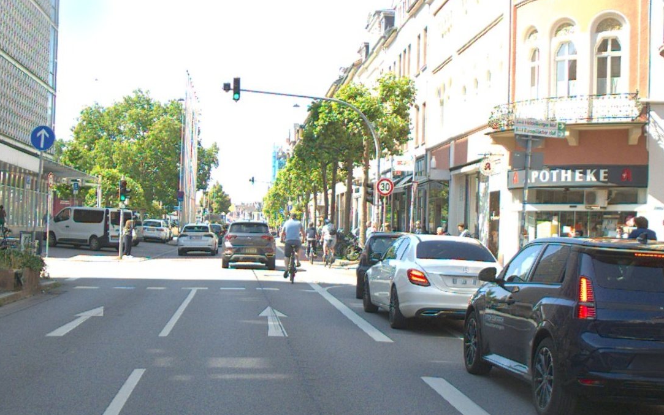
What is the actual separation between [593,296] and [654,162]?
2818 centimetres

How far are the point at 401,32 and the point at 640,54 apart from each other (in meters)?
30.4

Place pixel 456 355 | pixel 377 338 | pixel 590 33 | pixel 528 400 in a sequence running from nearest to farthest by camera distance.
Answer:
pixel 528 400 → pixel 456 355 → pixel 377 338 → pixel 590 33

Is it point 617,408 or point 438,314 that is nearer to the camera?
point 617,408

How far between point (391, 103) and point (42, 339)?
29422mm

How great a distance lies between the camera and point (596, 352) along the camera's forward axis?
313 inches

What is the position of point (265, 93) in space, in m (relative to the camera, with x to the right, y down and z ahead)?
(-2.57, -4.14, 37.77)

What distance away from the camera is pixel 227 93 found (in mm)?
37476

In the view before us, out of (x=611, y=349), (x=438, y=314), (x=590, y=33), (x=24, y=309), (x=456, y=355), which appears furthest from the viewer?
(x=590, y=33)

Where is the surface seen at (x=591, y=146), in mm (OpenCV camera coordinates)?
(9060, -2031, 35472)

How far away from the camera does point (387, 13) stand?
241 feet

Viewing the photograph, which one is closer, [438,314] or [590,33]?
[438,314]

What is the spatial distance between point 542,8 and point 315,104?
11460 mm

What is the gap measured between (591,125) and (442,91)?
18.3m

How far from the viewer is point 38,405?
26.5 ft

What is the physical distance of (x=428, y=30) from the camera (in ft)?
180

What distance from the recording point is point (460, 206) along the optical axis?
157ft

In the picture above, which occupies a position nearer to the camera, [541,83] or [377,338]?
[377,338]

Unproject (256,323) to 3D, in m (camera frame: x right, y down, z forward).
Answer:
(-1.14, 1.68, 14.88)

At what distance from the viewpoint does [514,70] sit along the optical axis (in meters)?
38.7

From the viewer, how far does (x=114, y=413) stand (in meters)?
7.83

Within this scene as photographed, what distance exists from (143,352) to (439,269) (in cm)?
503

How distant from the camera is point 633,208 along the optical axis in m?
35.5
